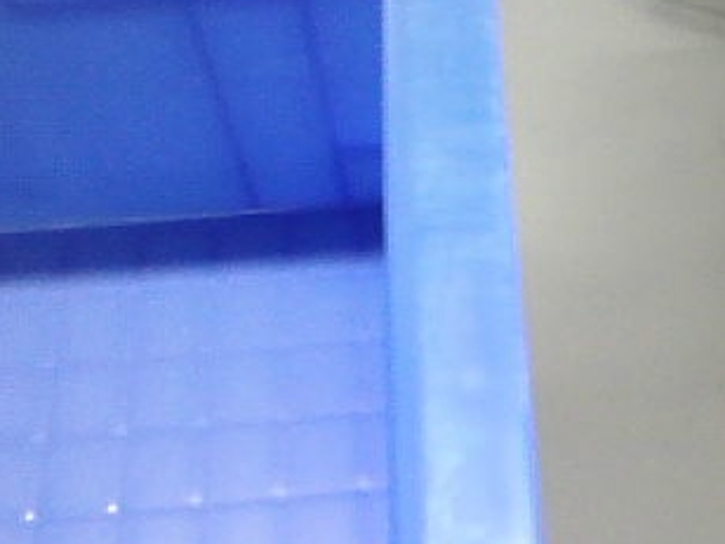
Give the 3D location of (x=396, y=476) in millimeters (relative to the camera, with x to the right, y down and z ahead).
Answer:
(4, 23, 129)

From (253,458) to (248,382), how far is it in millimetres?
21

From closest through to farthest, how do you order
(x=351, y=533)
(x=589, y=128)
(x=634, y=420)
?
(x=351, y=533) → (x=634, y=420) → (x=589, y=128)

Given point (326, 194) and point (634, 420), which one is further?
point (634, 420)

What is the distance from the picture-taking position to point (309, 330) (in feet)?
1.039

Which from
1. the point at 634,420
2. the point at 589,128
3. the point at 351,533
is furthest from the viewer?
the point at 589,128

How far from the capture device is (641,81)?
1805mm

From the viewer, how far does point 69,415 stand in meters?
0.308

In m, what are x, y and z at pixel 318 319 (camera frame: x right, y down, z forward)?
(-0.012, 0.013, 0.319)

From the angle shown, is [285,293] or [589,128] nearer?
[285,293]

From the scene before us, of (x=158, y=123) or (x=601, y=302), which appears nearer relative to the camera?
(x=158, y=123)

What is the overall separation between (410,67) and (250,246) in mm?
172

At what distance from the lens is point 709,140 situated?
5.578ft

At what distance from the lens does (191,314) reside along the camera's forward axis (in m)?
0.318

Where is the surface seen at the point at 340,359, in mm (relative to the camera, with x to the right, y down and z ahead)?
(-6, 24, 313)

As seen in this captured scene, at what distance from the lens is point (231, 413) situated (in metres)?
0.304

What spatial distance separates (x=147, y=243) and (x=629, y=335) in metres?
1.237

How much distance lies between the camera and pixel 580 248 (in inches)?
63.06

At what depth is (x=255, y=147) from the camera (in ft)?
1.023

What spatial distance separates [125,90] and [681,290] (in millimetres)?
1332

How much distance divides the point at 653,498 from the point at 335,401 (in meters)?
1.123

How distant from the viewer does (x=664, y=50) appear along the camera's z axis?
1843 millimetres

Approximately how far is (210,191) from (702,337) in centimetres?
125.1
